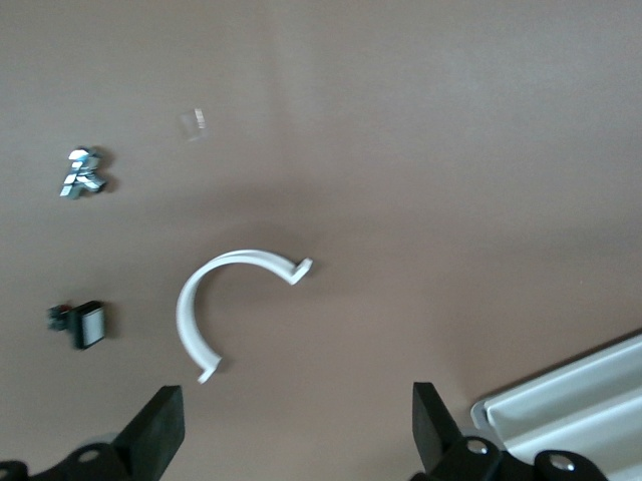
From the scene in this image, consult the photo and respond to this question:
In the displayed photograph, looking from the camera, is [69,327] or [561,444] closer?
[561,444]

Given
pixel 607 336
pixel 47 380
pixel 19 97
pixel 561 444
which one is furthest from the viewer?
pixel 47 380

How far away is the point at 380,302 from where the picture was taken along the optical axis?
448 mm

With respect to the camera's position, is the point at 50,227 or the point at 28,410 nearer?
the point at 50,227

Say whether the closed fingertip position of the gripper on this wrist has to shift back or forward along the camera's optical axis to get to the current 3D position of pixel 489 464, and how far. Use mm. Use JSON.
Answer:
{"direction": "back", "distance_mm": 68}

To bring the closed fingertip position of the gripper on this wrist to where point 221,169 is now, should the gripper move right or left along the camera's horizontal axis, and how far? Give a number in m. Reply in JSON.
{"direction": "left", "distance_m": 0.101}

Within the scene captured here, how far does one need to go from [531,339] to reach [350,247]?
238mm

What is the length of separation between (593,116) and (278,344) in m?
0.417

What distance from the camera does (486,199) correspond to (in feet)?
1.348

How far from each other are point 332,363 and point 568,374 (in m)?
0.270

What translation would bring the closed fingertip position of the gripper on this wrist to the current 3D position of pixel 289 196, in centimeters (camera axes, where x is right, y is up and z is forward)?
(-2.7, 11.4, 25.8)

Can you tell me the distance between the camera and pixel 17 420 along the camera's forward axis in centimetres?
52.3

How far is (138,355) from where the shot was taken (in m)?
0.486

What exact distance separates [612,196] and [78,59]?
1.874 ft

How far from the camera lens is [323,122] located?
0.400m

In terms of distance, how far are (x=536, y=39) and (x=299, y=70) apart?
229 mm

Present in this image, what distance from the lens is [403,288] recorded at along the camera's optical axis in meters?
0.442

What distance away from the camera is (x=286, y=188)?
42.0cm

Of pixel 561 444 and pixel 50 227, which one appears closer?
pixel 561 444

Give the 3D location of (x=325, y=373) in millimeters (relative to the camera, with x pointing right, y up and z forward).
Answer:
(2, -158, 477)

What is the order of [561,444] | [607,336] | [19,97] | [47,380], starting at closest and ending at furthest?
[561,444] → [19,97] → [607,336] → [47,380]

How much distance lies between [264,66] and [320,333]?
0.299m

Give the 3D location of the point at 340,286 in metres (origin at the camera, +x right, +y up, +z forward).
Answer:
(0.019, -0.047, 0.446)

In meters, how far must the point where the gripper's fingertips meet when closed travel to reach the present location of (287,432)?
0.387

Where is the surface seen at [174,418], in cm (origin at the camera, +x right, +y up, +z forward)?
(-5.5, -6.4, 14.3)

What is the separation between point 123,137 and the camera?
41.5cm

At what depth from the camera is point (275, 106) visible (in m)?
0.398
